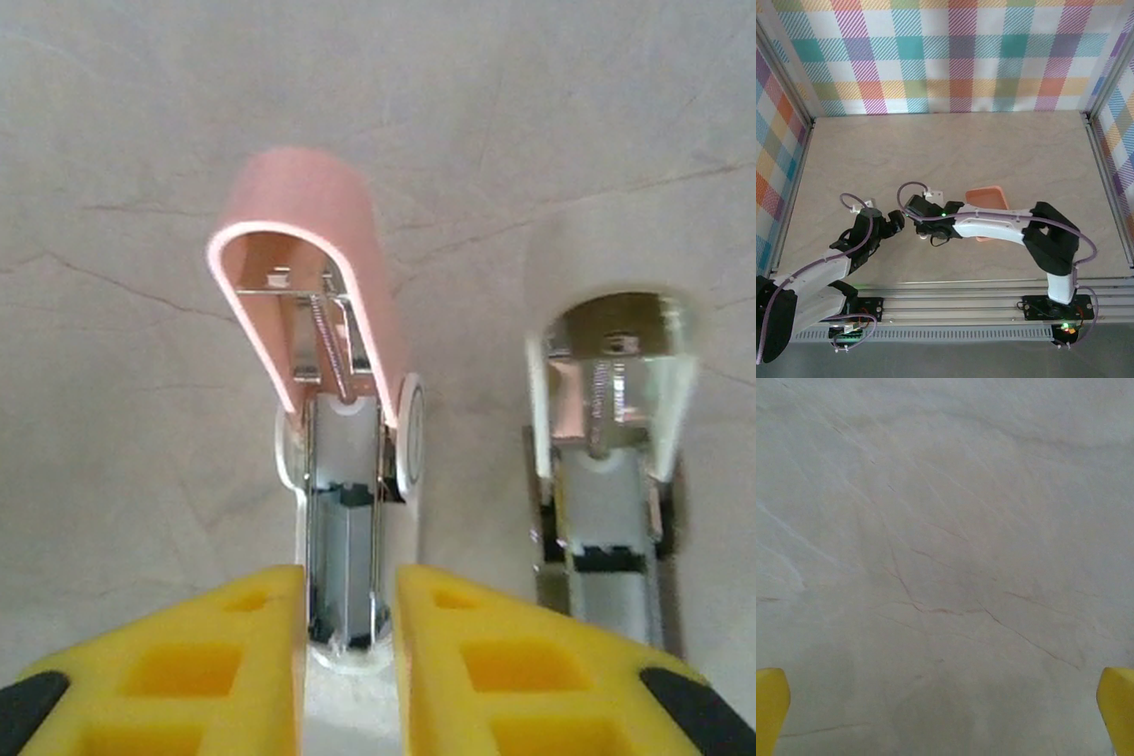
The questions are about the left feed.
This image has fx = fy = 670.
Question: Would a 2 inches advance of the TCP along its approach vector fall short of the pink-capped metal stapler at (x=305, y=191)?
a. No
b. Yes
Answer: a. No

